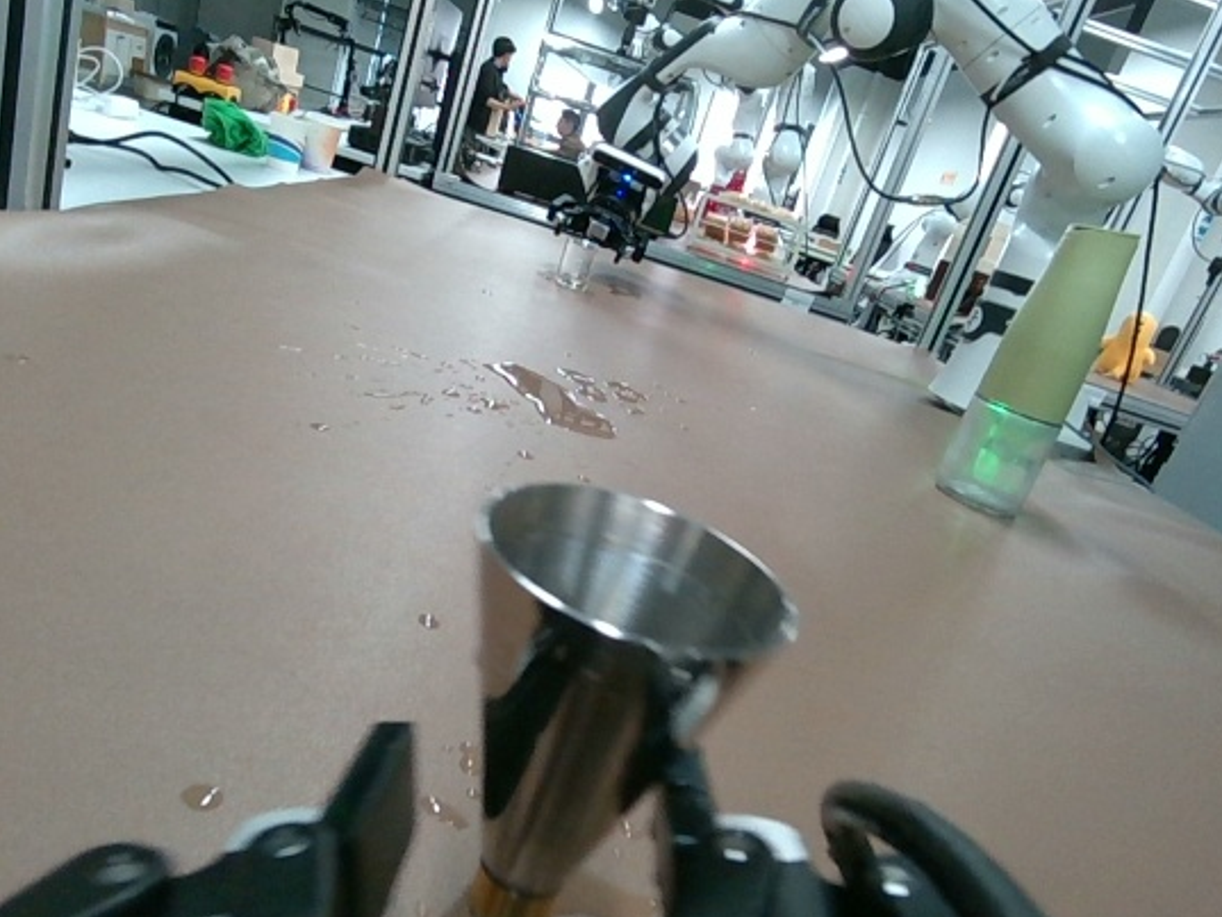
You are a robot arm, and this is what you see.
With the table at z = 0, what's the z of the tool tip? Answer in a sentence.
The fingertips are 2.3in off the table.
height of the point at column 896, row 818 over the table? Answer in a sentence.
The point at column 896, row 818 is 4.1in above the table.
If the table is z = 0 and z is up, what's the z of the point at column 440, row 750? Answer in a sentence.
Measured up from the table, the point at column 440, row 750 is at 0.0in.
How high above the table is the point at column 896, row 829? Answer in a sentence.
The point at column 896, row 829 is 4.0in above the table.
